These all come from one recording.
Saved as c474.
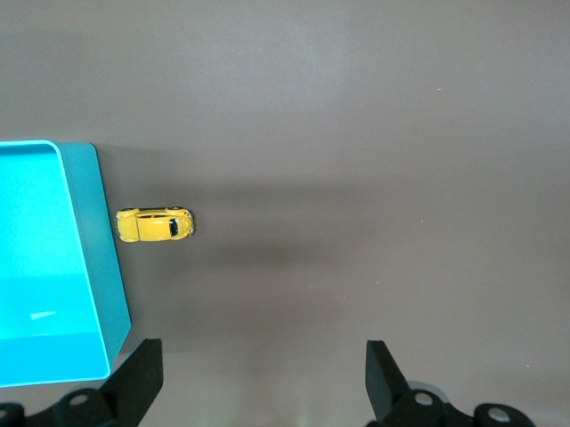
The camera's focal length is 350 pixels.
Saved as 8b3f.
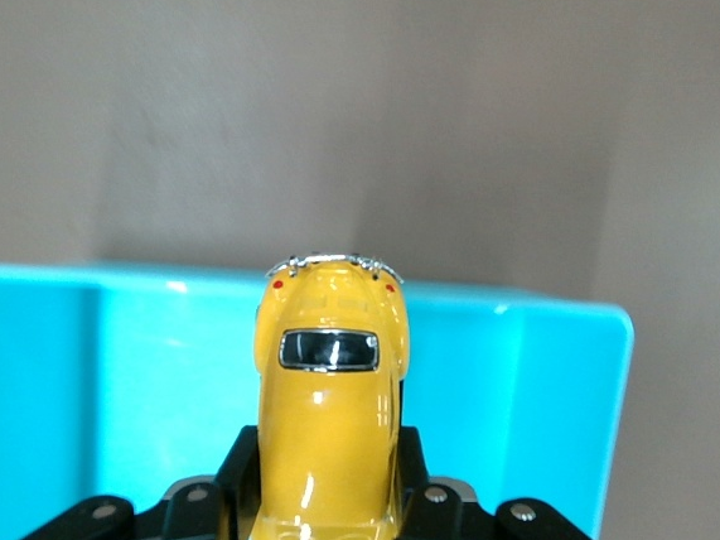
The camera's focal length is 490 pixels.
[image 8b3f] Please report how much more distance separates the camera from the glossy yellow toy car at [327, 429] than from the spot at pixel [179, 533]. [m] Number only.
0.040
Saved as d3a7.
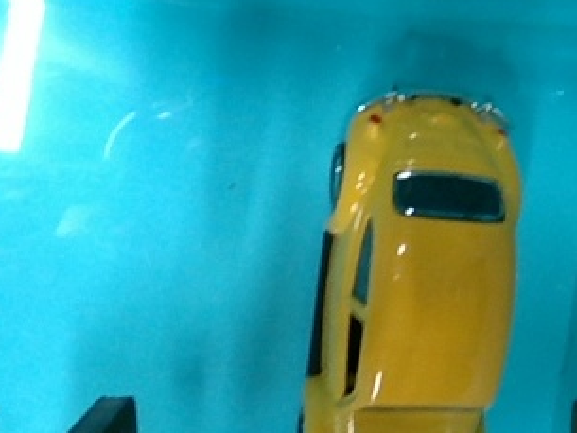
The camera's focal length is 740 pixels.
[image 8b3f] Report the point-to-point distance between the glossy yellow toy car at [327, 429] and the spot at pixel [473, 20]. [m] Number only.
0.289
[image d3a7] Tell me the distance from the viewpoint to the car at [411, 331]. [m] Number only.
0.151
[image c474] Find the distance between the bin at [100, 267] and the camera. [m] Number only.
0.463
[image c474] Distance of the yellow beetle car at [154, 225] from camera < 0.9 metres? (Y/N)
Y
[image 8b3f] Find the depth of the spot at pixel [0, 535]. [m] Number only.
0.247
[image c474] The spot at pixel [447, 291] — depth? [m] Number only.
0.572
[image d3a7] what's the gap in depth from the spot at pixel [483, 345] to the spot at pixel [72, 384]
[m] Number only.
0.049
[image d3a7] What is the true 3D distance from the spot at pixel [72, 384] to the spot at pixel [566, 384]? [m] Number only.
0.133
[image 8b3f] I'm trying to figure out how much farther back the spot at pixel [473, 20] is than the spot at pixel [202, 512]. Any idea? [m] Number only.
0.211
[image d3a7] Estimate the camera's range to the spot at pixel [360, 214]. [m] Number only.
0.155
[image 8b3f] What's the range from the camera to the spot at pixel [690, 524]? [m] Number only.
0.399
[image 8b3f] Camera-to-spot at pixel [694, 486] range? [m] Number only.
0.394
